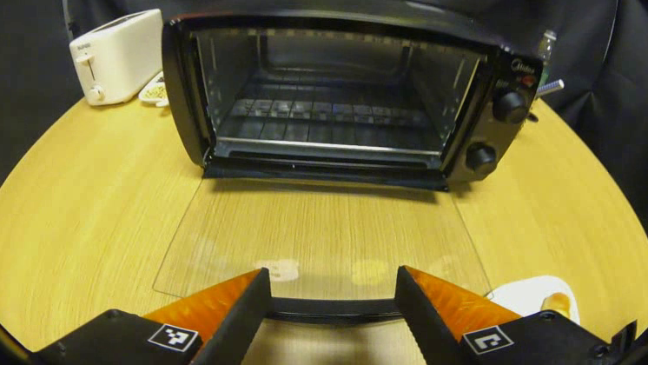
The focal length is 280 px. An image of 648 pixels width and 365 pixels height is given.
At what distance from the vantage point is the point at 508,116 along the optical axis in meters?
0.193

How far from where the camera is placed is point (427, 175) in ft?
0.884

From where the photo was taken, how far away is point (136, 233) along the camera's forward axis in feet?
0.737

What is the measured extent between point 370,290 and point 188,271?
15.3cm

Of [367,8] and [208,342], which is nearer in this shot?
[208,342]

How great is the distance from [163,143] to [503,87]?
0.384 metres

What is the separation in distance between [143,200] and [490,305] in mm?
311

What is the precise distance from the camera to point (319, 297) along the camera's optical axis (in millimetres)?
203

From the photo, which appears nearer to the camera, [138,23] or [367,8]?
[367,8]

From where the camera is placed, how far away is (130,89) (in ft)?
1.196

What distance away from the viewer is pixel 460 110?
0.734ft

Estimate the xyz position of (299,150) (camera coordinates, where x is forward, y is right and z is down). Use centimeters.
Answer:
(26.2, -2.4, -3.4)

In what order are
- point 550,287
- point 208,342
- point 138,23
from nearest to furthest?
1. point 208,342
2. point 550,287
3. point 138,23

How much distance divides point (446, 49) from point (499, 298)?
24.4cm

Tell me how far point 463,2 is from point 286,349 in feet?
2.595

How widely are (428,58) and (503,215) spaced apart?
9.10 inches

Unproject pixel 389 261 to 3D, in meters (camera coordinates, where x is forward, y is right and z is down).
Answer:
(0.229, 0.056, 0.079)

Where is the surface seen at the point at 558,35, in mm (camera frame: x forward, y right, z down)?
(467, 672, -463)

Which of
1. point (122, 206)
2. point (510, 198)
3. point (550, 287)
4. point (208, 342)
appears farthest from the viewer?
point (510, 198)

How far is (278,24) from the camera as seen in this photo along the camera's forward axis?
0.160 meters

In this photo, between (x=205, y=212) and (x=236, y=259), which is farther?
(x=205, y=212)

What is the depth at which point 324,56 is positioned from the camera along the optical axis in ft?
1.192

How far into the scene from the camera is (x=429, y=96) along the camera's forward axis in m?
0.292
